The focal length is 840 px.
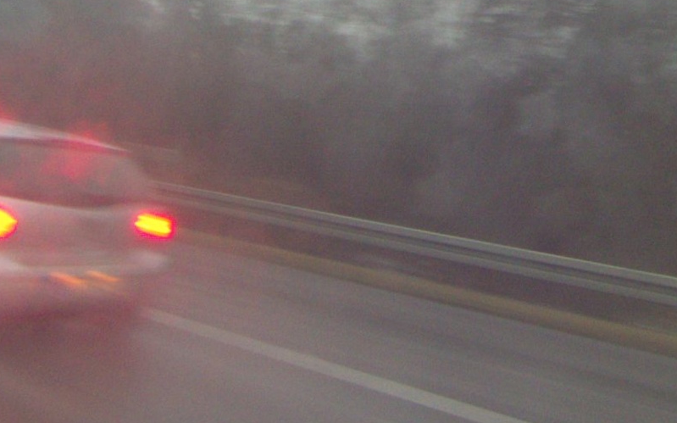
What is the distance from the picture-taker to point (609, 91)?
88.0ft

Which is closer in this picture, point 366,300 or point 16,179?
point 16,179

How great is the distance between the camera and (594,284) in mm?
9379

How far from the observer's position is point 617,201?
1361cm

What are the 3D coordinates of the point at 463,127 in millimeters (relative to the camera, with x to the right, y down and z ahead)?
(2588, -1660, 16935)

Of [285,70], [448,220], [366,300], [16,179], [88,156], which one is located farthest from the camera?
[285,70]

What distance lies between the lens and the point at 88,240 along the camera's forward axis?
15.5ft

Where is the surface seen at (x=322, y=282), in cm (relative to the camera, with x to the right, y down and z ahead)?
(-17, 86, 1077)

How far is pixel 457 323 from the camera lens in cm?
899

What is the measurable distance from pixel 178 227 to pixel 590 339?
5.43 m

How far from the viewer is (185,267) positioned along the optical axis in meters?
5.12

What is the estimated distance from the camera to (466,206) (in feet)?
50.7

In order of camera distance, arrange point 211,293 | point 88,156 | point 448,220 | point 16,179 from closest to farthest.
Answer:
point 16,179 < point 88,156 < point 211,293 < point 448,220

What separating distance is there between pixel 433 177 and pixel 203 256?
11.1 meters

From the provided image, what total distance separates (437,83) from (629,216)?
29.6 metres

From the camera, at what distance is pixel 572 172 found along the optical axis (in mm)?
14007

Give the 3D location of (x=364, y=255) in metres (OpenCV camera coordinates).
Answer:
(0.56, 0.83, 16.72)

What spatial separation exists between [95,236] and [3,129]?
114 centimetres

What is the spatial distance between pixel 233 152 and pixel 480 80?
23.9 meters

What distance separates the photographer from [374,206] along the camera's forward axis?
17263mm

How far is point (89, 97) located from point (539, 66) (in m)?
24.2

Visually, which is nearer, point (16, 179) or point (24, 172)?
point (16, 179)
